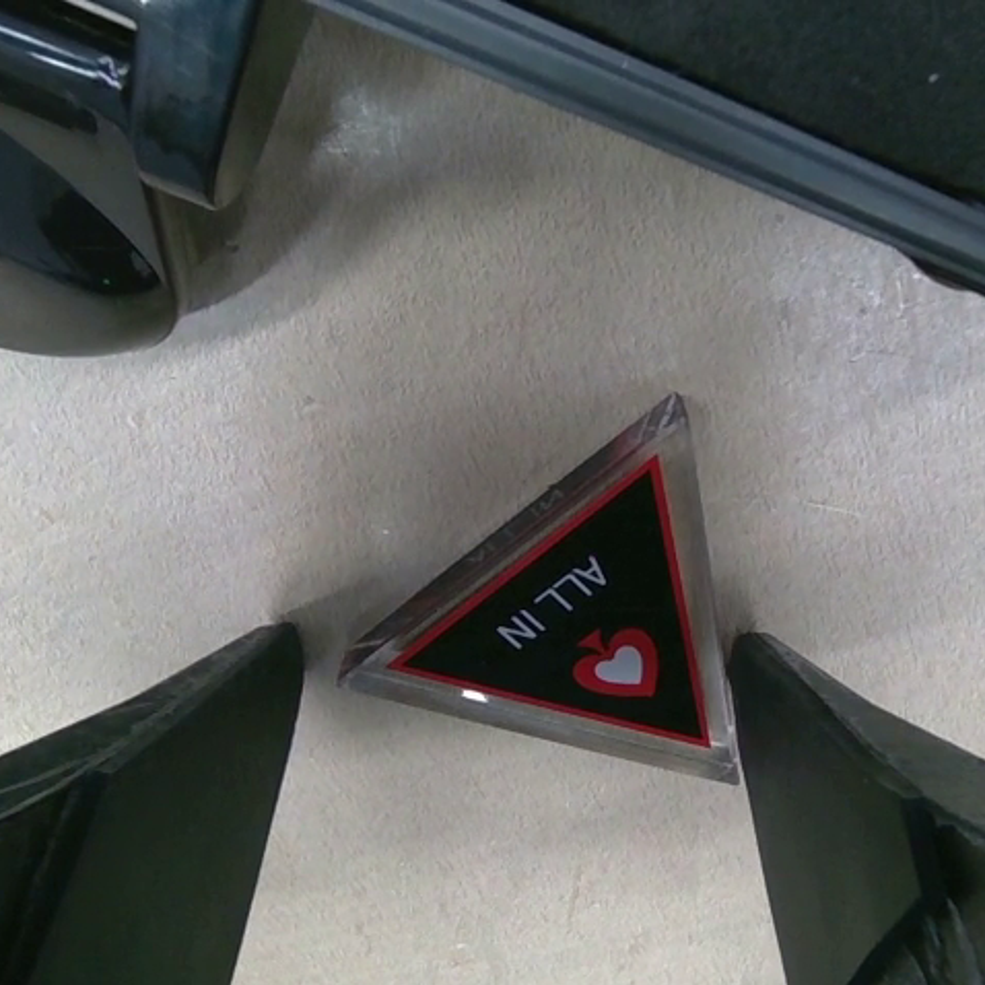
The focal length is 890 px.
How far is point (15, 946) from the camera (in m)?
0.069
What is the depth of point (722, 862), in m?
0.178
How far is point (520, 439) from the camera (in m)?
0.133
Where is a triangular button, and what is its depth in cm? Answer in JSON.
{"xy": [551, 643], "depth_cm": 14.3}
